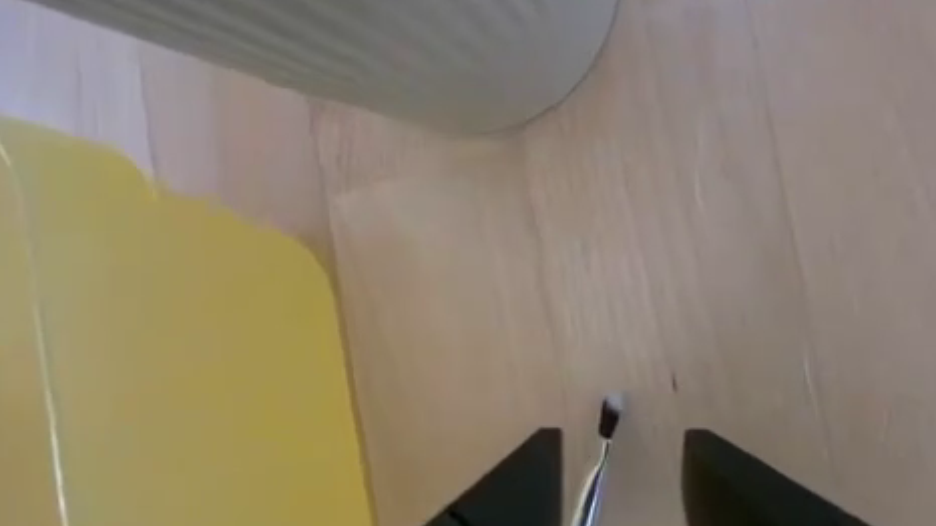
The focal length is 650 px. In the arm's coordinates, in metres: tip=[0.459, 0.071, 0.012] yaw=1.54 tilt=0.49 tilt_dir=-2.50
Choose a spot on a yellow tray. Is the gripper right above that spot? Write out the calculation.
Yellow tray: pixel (155, 378)
Spot straight below the gripper: (638, 446)
Offset right in the picture ~ -0.055 m
Offset up in the picture ~ 0.014 m
Picture right, in the arm's axes = (cos(yaw), sin(yaw)) = (cos(1.54), sin(1.54)) = (0.031, 1.000)
Picture up, in the arm's axes = (-sin(yaw), cos(yaw)) = (-1.000, 0.031)
Move = offset right * picture right + offset up * picture up = -0.055 * (0.031, 1.000) + 0.014 * (-1.000, 0.031) = (-0.016, -0.055) m
Goal = tip + move = (0.459, 0.071) + (-0.016, -0.055) = (0.443, 0.016) m
Distance to move = sqrt((-0.016)**2 + (-0.055)**2) = 0.057 m
Lined up (within 0.02 m)? 0.057 >= 0.02, so no
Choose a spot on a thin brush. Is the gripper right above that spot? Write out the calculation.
Thin brush: pixel (591, 502)
Spot straight below the gripper: (638, 446)
Offset right in the picture ~ -0.010 m
Offset up in the picture ~ -0.011 m
Picture right, in the arm's axes = (cos(yaw), sin(yaw)) = (cos(1.54), sin(1.54)) = (0.031, 1.000)
Picture up, in the arm's axes = (-sin(yaw), cos(yaw)) = (-1.000, 0.031)
Move = offset right * picture right + offset up * picture up = -0.010 * (0.031, 1.000) + (-0.011) * (-1.000, 0.031) = (0.011, -0.010) m
Goal = tip + move = (0.459, 0.071) + (0.011, -0.010) = (0.470, 0.061) m
Distance to move = sqrt(0.011**2 + (-0.010)**2) = 0.015 m
Lined up (within 0.02 m)? 0.015 < 0.02, so yes
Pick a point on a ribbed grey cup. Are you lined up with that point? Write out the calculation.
Ribbed grey cup: pixel (356, 35)
Spot straight below the gripper: (638, 446)
Offset right in the picture ~ -0.020 m
Offset up in the picture ~ 0.053 m
Picture right, in the arm's axes = (cos(yaw), sin(yaw)) = (cos(1.54), sin(1.54)) = (0.031, 1.000)
Picture up, in the arm's axes = (-sin(yaw), cos(yaw)) = (-1.000, 0.031)
Move = offset right * picture right + offset up * picture up = -0.020 * (0.031, 1.000) + 0.053 * (-1.000, 0.031) = (-0.054, -0.018) m
Goal = tip + move = (0.459, 0.071) + (-0.054, -0.018) = (0.405, 0.053) m
Distance to move = sqrt((-0.054)**2 + (-0.018)**2) = 0.057 m
Lined up (within 0.02 m)? 0.057 >= 0.02, so no
